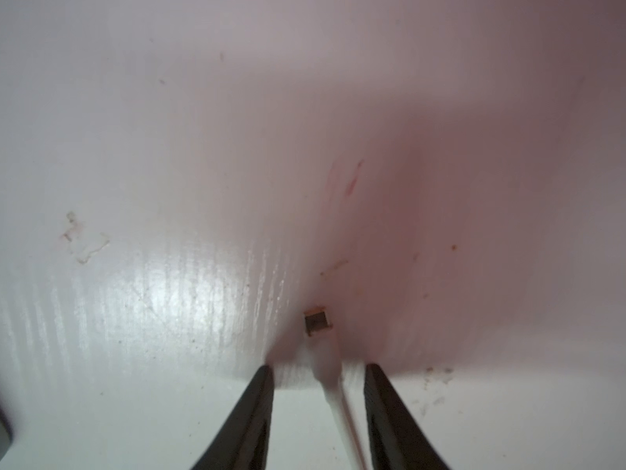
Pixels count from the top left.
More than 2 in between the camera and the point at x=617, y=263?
Yes

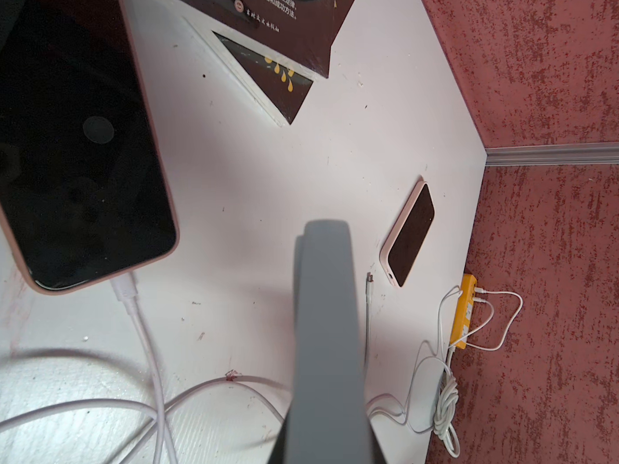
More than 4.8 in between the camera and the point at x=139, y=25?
Yes

